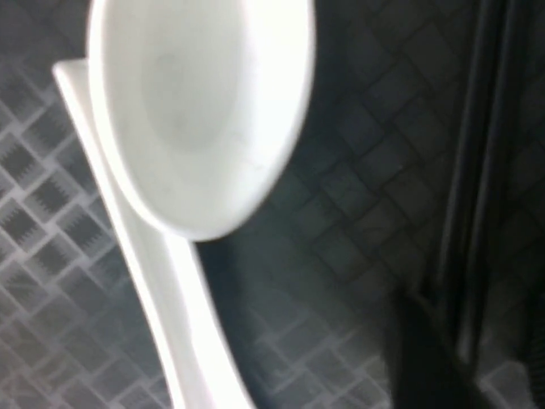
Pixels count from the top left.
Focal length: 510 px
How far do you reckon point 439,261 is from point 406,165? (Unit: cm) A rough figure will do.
roughly 2cm
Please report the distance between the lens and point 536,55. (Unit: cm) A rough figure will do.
I'd say 10cm.
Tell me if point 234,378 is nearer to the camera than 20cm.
Yes
